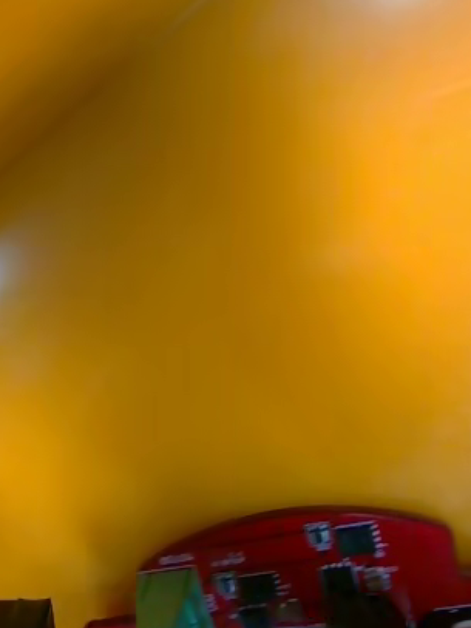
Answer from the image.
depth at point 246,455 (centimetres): 10
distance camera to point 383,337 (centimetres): 9
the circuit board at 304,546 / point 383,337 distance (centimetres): 4
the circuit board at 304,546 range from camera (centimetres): 10
